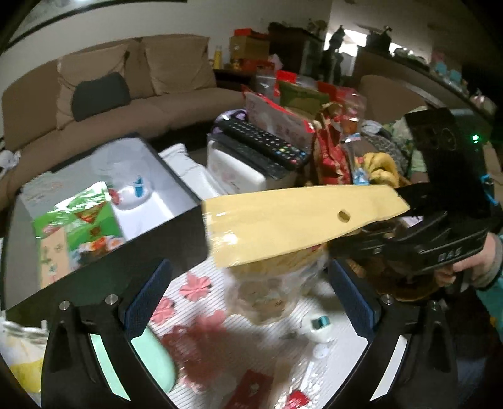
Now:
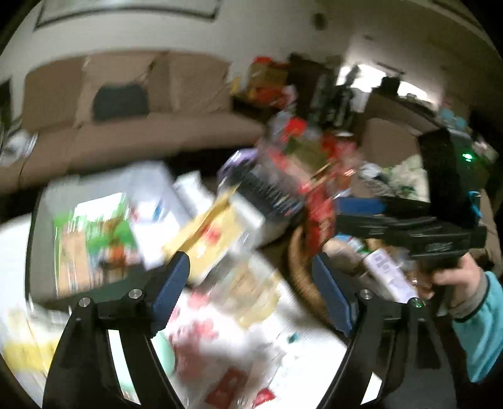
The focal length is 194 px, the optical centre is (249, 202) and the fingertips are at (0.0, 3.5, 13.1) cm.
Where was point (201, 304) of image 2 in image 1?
[202, 293]
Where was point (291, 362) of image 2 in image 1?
[325, 353]
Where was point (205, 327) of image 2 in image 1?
[211, 321]
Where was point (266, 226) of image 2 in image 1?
[269, 181]
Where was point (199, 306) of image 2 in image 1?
[201, 296]
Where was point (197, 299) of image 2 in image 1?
[197, 287]
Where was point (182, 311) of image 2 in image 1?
[178, 304]
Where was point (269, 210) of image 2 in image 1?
[269, 162]
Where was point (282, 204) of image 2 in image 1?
[285, 153]
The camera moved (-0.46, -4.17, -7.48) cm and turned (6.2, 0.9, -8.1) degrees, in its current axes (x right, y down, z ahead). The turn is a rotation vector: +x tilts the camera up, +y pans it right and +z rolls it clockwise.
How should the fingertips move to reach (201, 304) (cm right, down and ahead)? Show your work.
Match in image 1: (202, 293)
Lens distortion: large, but it mostly cancels out here
With the camera's turn undone = (202, 293) rotated by (-6.2, -0.9, 8.1) degrees = (181, 312)
Shift in x = 181 − 201 = -20 px
Pixels from centre = 181 − 249 = -68 px
Depth = (focal length × move right − pixels from centre × move ahead) ÷ shift = (194 × (-0.46) − (-68) × (-7.48)) ÷ (-20) = (-89.24 − 508.64) ÷ (-20) = -597.88 ÷ (-20) = 29.9 cm
Right of the camera ≈ -8.6 cm
Down from the camera ≈ 17.9 cm
Offset = (right, down, depth) − fingertips = (-8.6, 17.9, 29.9) − (0.0, 3.5, 13.1) = (-8.6, 14.4, 16.8) cm
Between the fingers? no
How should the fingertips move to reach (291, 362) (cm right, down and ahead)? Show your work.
Match in image 1: (325, 353)
Lens distortion: too large to triangulate
Depth by eye ≈ 22.9 cm
Right of the camera ≈ 6.7 cm
Down from the camera ≈ 26.0 cm
Offset = (right, down, depth) − fingertips = (6.7, 26.0, 22.9) − (0.0, 3.5, 13.1) = (6.7, 22.5, 9.8) cm
Between the fingers? no
